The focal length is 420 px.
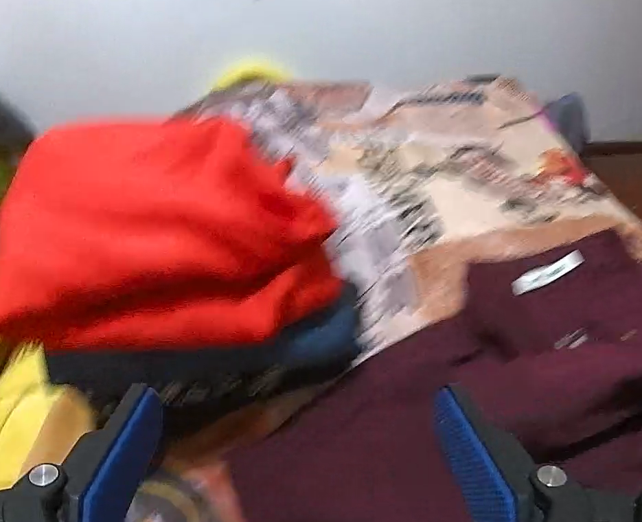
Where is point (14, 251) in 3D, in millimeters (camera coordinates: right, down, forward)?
(-180, -8, 201)

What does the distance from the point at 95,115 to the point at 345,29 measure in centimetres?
94.0

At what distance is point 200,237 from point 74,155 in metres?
0.135

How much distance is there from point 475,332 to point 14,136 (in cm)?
159.1

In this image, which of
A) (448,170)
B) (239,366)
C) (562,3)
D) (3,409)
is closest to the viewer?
(239,366)

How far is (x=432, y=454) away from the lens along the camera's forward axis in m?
0.257

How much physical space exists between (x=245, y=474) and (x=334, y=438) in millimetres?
77

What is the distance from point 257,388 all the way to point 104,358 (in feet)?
0.448

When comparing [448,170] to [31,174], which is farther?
[448,170]

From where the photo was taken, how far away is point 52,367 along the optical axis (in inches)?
8.69

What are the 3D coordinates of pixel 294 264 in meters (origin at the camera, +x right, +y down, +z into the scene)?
(-0.018, 0.002, 0.277)

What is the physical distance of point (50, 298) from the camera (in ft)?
0.642

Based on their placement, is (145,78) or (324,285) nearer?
(324,285)

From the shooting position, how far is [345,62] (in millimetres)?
1375

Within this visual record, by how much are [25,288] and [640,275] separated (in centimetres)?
47.7

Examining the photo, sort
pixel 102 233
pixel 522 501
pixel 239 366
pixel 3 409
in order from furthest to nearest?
pixel 3 409 → pixel 239 366 → pixel 102 233 → pixel 522 501

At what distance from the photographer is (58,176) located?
25.5 centimetres

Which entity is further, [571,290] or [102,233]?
[571,290]

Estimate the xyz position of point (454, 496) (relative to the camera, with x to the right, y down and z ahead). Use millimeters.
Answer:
(86, 146, 226)

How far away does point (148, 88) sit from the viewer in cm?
130.4

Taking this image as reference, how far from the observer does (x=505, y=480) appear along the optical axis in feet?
0.235

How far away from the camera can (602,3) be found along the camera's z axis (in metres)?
1.261

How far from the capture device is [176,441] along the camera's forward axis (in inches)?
13.49
